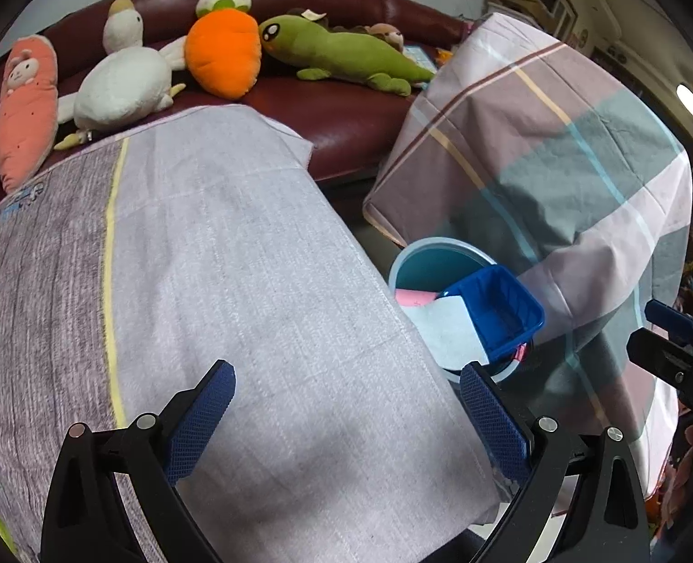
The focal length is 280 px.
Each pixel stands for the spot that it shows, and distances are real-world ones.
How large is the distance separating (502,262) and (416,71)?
0.70 metres

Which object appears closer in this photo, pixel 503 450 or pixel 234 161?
pixel 503 450

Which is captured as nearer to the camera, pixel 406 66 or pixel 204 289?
pixel 204 289

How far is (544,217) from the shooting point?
338mm

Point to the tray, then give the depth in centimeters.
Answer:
(495, 310), 40.3 centimeters

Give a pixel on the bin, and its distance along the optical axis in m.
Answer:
(427, 265), 0.441 m

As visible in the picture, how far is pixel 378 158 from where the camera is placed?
63.9cm

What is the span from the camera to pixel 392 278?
14.07 inches

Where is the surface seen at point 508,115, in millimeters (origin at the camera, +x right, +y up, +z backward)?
(253, 261, -331)

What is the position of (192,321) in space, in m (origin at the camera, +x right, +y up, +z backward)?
(-0.130, -0.034, -0.211)

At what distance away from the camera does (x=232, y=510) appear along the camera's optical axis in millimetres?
138

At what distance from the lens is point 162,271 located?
227 mm

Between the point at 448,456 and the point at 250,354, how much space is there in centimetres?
18.6

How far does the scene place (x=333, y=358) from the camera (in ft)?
0.73

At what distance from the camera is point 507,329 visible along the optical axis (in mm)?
372

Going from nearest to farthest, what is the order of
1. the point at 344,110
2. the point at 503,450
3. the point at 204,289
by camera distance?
the point at 503,450
the point at 204,289
the point at 344,110

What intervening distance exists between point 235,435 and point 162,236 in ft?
0.69

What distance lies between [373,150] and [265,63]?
1.637 ft

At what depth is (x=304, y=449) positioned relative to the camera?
17.7cm
